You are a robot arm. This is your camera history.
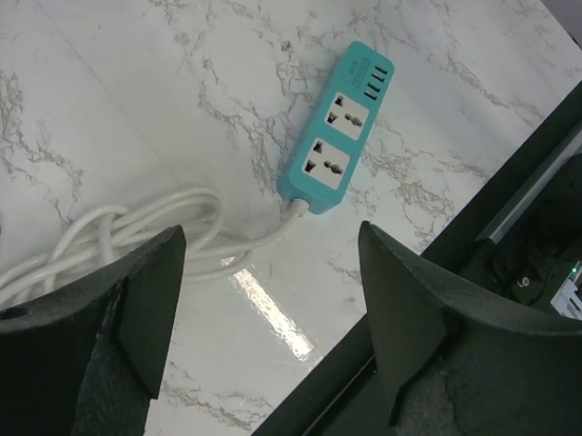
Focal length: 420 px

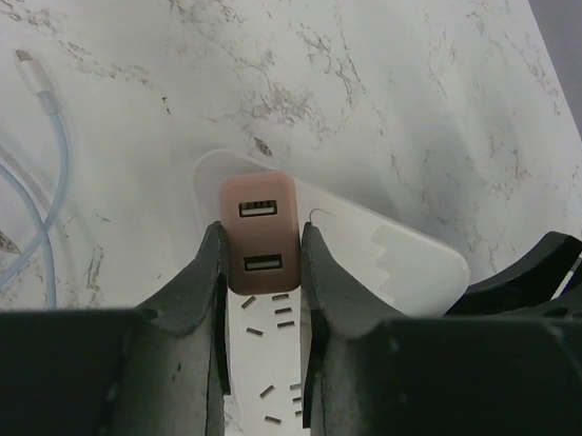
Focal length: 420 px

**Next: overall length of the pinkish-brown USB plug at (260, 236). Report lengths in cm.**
Around 3.9 cm

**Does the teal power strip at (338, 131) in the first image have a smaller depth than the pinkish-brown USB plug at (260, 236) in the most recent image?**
Nope

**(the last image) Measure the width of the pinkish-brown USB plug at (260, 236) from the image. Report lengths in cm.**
Around 2.3 cm

